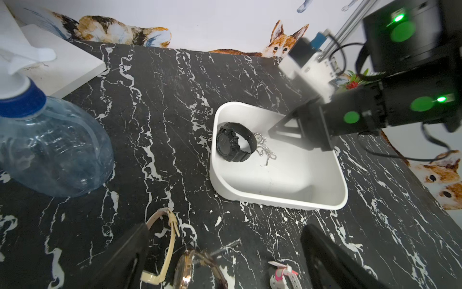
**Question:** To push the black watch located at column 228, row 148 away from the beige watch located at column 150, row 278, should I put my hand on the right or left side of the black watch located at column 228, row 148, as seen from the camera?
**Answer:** Left.

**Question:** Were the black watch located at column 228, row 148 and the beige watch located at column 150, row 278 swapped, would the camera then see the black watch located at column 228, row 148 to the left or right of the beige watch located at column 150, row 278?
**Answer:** Left.

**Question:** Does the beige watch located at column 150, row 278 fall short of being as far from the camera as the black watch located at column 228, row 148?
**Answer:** Yes.

